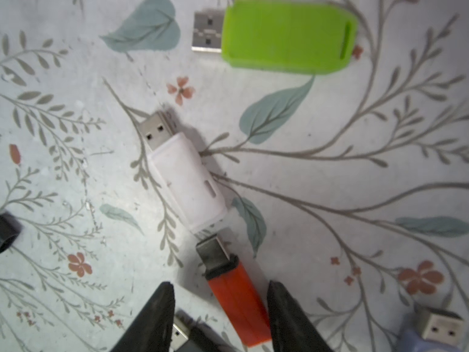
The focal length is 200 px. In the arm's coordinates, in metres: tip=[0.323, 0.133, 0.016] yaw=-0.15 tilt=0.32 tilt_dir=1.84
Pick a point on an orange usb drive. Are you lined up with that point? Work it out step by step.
Orange usb drive: at (236, 305)
Where the gripper would land: (222, 295)
Offset right in the image ≈ 0.008 m
Offset up in the image ≈ -0.003 m
Image right, in the arm's axes = (cos(yaw), sin(yaw)) = (cos(-0.15), sin(-0.15)) = (0.989, -0.149)
Image up, in the arm's axes = (-sin(yaw), cos(yaw)) = (0.149, 0.989)
Move = offset right × image right + offset up × image up = 0.008 × (0.989, -0.149) + (-0.003) × (0.149, 0.989) = (0.007, -0.004) m
Goal = tip + move = (0.323, 0.133) + (0.007, -0.004) = (0.330, 0.129) m
Length of the move = √(0.007² + (-0.004)²) = 0.008 m
Lined up (within 0.02 m)? 0.008 < 0.02, so yes
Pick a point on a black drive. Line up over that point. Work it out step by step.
Black drive: at (193, 345)
Where the gripper would land: (222, 295)
Offset right in the image ≈ -0.014 m
Offset up in the image ≈ -0.028 m
Image right, in the arm's axes = (cos(yaw), sin(yaw)) = (cos(-0.15), sin(-0.15)) = (0.989, -0.149)
Image up, in the arm's axes = (-sin(yaw), cos(yaw)) = (0.149, 0.989)
Move = offset right × image right + offset up × image up = -0.014 × (0.989, -0.149) + (-0.028) × (0.149, 0.989) = (-0.018, -0.026) m
Goal = tip + move = (0.323, 0.133) + (-0.018, -0.026) = (0.305, 0.107) m
Length of the move = √((-0.018)² + (-0.026)²) = 0.032 m
Already lined up (within 0.02 m)? 0.032 ≥ 0.02, so no
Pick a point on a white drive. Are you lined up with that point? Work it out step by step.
White drive: at (187, 180)
Where the gripper would land: (222, 295)
Offset right in the image ≈ -0.014 m
Offset up in the image ≈ 0.052 m
Image right, in the arm's axes = (cos(yaw), sin(yaw)) = (cos(-0.15), sin(-0.15)) = (0.989, -0.149)
Image up, in the arm's axes = (-sin(yaw), cos(yaw)) = (0.149, 0.989)
Move = offset right × image right + offset up × image up = -0.014 × (0.989, -0.149) + 0.052 × (0.149, 0.989) = (-0.006, 0.054) m
Goal = tip + move = (0.323, 0.133) + (-0.006, 0.054) = (0.317, 0.187) m
Length of the move = √((-0.006)² + 0.054²) = 0.054 m
Lined up (within 0.02 m)? 0.054 ≥ 0.02, so no
